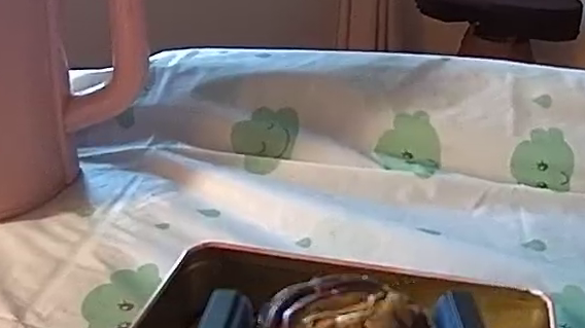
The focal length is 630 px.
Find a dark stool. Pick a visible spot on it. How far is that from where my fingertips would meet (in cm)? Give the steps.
Where the fingertips would meet: pixel (340, 314), depth ≈ 13.1 cm
Dark stool: pixel (505, 14), depth ≈ 198.9 cm
Ahead = object depth − fingertip depth = 198.9 − 13.1 = 185.8 cm
Right of the fingertips ≈ 53.7 cm
Down from the fingertips ≈ -48.2 cm
Total distance = √(ahead² + right² + down²) = √(185.8² + 53.7² + (-48.2)²) = 199.3 cm
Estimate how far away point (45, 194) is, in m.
0.367
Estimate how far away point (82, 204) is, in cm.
36.6
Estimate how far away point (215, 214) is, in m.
0.362
